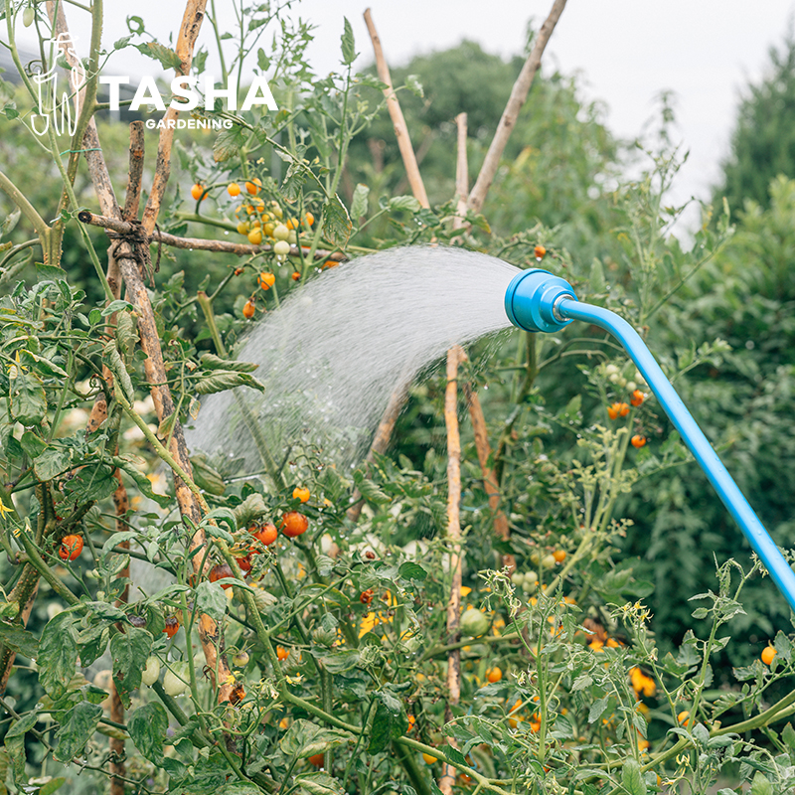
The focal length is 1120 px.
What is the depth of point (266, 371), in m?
1.41
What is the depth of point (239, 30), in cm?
133.7
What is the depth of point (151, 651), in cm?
100.7
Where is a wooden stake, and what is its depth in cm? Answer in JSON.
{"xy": [397, 117], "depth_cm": 171.0}
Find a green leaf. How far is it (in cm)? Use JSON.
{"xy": [58, 655], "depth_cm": 98.7}
